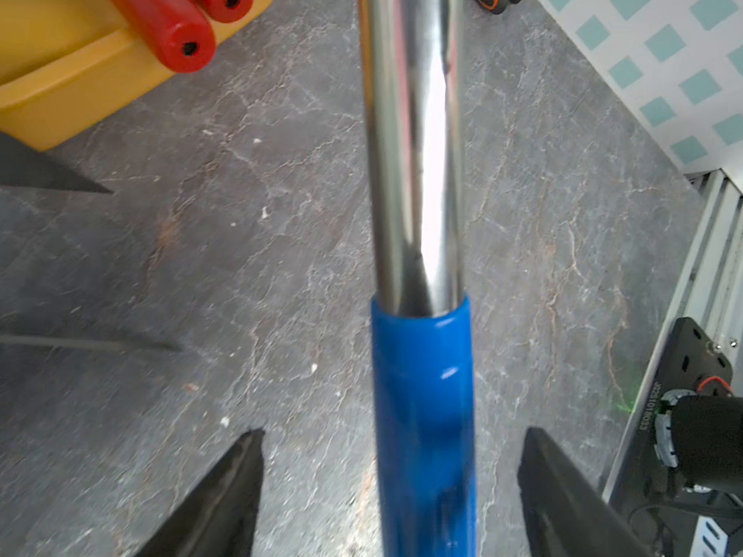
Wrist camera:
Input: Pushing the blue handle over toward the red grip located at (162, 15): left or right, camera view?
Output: left
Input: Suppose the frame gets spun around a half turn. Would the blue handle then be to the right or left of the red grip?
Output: left
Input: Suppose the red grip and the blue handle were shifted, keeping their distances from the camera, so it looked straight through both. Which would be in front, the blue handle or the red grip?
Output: the blue handle
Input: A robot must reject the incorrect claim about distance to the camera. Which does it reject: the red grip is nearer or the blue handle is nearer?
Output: the red grip is nearer
